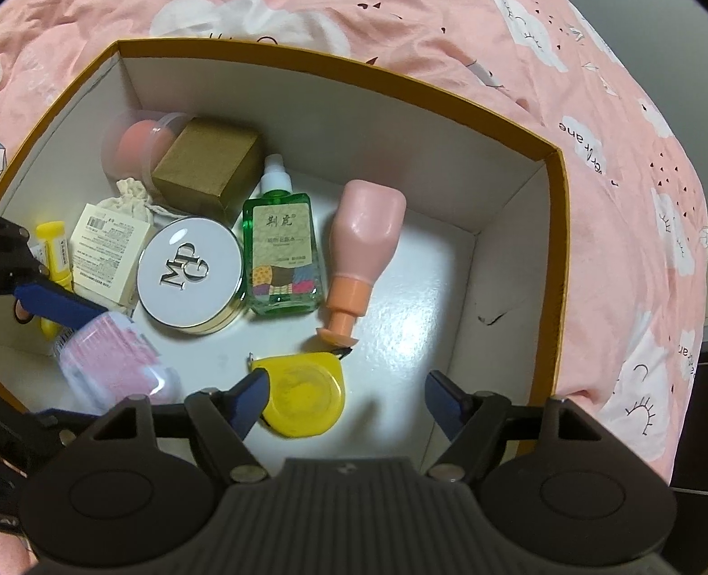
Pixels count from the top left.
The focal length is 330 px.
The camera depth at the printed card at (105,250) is 18.3 cm.
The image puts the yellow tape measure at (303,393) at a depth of 18.6 cm.
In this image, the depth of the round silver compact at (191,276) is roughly 18.8 cm.
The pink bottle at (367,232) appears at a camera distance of 19.7 cm.
